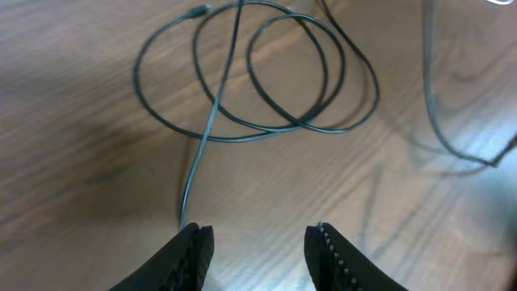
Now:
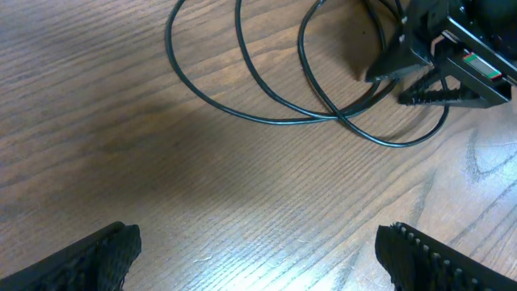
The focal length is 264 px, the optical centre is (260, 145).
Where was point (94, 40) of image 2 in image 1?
[70, 90]
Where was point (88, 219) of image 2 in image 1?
[78, 244]
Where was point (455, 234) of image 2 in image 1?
[405, 217]
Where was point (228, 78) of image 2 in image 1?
[191, 108]
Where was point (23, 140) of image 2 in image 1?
[14, 183]
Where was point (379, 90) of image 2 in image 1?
[326, 99]
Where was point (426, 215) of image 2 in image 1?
[378, 204]
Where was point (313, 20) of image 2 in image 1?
[260, 50]
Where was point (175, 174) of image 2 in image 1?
[152, 195]
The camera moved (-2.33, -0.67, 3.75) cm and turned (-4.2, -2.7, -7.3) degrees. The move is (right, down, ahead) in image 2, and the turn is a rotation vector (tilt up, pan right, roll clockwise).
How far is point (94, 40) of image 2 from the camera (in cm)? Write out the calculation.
Match in image 1: (70, 90)
Lens distortion: small
Corrected for the turn = (70, 90) rotated by (4.2, 2.7, 7.3) degrees = (94, 49)
Disparity in y = 49 - 40 = 9 px, too small to triangulate
Depth by eye ~ 21.9 cm
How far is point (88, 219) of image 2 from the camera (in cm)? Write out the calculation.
Match in image 1: (78, 244)
Lens distortion: small
Corrected for the turn = (78, 244) rotated by (4.2, 2.7, 7.3) degrees = (90, 198)
Disparity in y = 198 - 219 = -21 px
Pixels from centre = 198 - 145 = 53 px
Depth = (focal length * move down - pixels from centre * move ahead) / disparity = (264 * (-0.67) - 53 * 3.75) / (-21) = (-176.88 - 198.75) / (-21) = -375.63 / (-21) = 17.9 cm
